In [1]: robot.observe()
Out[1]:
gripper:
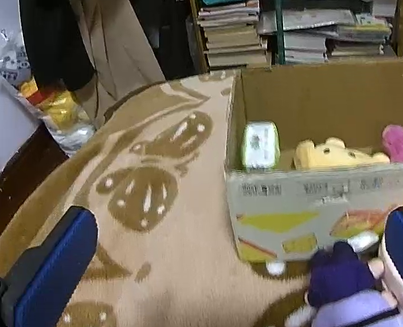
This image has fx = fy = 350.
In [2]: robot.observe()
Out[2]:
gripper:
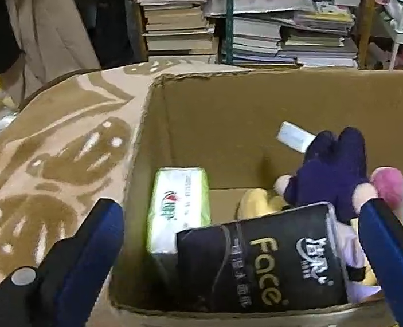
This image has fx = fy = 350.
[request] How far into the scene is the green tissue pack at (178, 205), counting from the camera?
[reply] 17.7 cm or so.
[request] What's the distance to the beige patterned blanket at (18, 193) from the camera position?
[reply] I'd estimate 31.2 cm.
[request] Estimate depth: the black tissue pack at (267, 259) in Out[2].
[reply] 12.8 cm or so.
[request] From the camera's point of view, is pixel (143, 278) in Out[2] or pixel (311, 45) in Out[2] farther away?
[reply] I think pixel (311, 45) in Out[2].
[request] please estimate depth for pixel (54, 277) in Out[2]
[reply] Somewhere near 7.6 cm.
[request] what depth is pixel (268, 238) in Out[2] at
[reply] Roughly 13.0 cm from the viewpoint.
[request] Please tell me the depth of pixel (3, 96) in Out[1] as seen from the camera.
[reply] Depth: 104.8 cm.
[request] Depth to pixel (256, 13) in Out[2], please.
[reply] Somewhere near 93.9 cm.
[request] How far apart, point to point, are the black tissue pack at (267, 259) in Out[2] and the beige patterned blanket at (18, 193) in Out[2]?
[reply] ~27.3 cm
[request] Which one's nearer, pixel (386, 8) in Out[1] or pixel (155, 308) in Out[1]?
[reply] Pretty sure it's pixel (155, 308) in Out[1].
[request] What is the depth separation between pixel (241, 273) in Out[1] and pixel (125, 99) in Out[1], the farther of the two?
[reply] About 86.2 cm.
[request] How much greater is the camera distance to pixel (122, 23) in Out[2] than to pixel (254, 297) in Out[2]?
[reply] About 86.6 cm.
